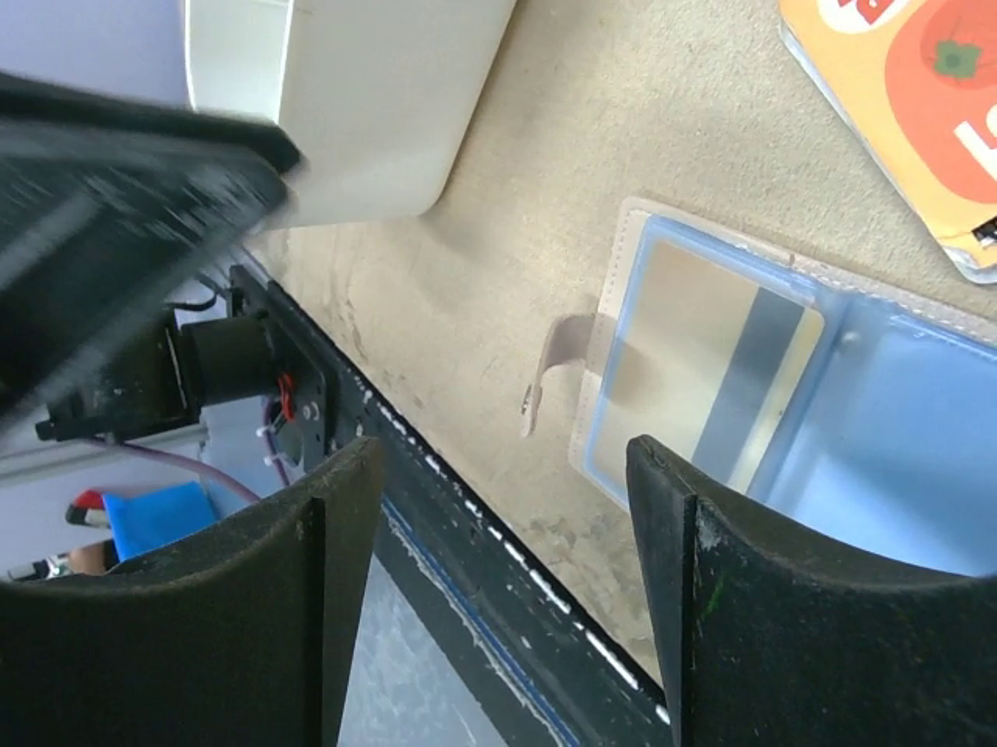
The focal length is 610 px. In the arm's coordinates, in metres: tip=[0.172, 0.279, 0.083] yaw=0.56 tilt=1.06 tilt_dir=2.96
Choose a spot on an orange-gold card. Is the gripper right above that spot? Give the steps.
Orange-gold card: at (908, 66)
Going straight down, the gripper lands at: (686, 395)
Error right in the image ≈ 0.056 m
Error up in the image ≈ 0.083 m
Image right, in the arm's axes = (cos(yaw), sin(yaw)) = (cos(0.56), sin(0.56)) = (0.847, 0.531)
Image up, in the arm's axes = (-sin(yaw), cos(yaw)) = (-0.531, 0.847)
Move = error right · image right + error up · image up = 0.056 · (0.847, 0.531) + 0.083 · (-0.531, 0.847) = (0.003, 0.100) m
Goal = tip + move = (0.172, 0.279) + (0.003, 0.100) = (0.175, 0.379) m
Distance to move = √(0.003² + 0.100²) = 0.100 m
Lined up (within 0.02 m)? 0.100 ≥ 0.02, so no
